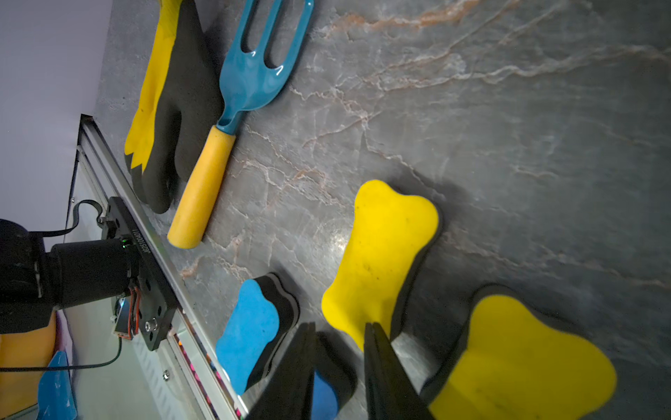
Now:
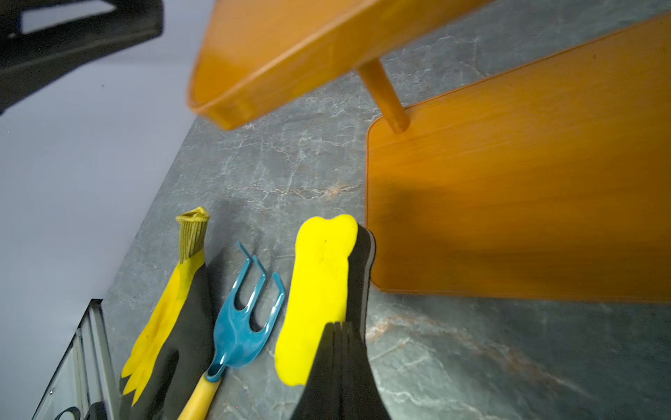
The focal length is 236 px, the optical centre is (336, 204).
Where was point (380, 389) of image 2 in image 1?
[463, 76]
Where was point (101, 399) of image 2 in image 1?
[117, 194]
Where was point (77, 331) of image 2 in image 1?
[78, 148]
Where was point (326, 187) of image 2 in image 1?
out of view
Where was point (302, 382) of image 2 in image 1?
moved
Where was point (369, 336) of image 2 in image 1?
[452, 14]
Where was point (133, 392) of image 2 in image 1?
[140, 164]
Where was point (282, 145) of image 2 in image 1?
out of view
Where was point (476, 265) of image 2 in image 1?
out of view
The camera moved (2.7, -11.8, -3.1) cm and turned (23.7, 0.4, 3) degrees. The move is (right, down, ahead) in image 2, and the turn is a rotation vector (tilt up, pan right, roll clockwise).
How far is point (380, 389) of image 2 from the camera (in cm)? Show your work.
Match in image 1: (463, 76)
Lens distortion: small, but non-square pixels can throw off triangulation
Estimated depth ≈ 14.9 cm
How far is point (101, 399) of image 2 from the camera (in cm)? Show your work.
Match in image 1: (117, 194)
Lens distortion: small, but non-square pixels can throw off triangulation
Estimated depth ≈ 33.2 cm
